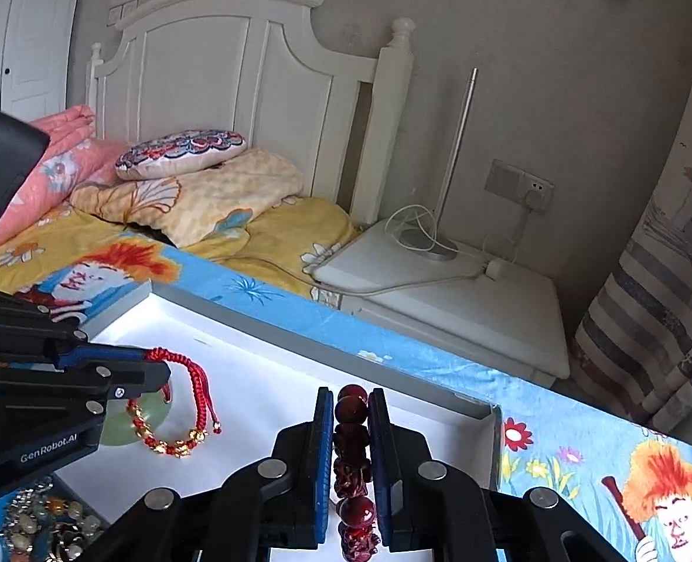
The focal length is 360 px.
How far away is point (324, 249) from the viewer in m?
0.802

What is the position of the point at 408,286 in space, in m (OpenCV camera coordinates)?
(0.118, 0.010, 0.682)

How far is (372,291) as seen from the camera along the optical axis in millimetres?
654

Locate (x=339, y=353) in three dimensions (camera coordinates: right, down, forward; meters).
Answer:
(-0.004, 0.048, 0.241)

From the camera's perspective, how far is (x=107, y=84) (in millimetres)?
1210

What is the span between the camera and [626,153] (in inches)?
25.99

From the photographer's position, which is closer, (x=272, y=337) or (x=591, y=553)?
(x=591, y=553)

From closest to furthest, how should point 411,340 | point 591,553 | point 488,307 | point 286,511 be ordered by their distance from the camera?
point 591,553 → point 286,511 → point 411,340 → point 488,307

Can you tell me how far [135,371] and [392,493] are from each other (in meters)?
0.136

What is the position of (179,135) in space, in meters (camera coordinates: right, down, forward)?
(-0.486, -0.438, 0.929)

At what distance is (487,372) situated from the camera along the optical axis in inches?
11.40

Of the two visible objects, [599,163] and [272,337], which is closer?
[272,337]

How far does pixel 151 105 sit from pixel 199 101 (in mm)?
286

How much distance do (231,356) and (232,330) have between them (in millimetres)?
20

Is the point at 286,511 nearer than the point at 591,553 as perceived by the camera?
No

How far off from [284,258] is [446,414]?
555mm

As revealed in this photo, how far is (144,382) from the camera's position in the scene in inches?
5.89

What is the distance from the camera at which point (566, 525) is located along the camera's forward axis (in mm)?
46

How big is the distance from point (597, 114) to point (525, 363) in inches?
25.20

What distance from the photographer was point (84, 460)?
0.152 m

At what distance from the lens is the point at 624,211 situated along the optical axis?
0.717 meters

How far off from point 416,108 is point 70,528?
39.22 inches

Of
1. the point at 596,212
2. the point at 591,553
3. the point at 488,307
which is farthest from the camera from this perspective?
the point at 596,212
